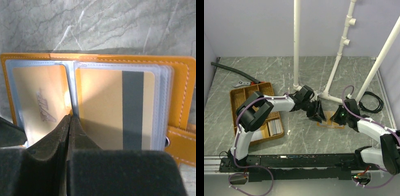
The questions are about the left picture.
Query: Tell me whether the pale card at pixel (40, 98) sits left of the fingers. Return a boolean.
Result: true
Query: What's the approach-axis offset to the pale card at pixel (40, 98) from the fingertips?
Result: about 1.8 cm
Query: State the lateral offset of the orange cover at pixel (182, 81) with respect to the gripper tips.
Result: right: 6.7 cm
